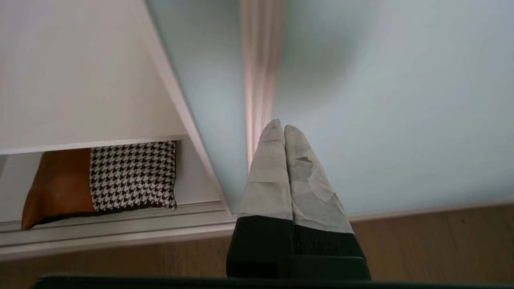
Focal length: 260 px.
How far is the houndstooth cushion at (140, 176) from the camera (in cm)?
70.7
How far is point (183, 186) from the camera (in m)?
0.84
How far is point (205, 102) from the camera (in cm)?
26.0
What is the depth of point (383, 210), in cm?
90.3
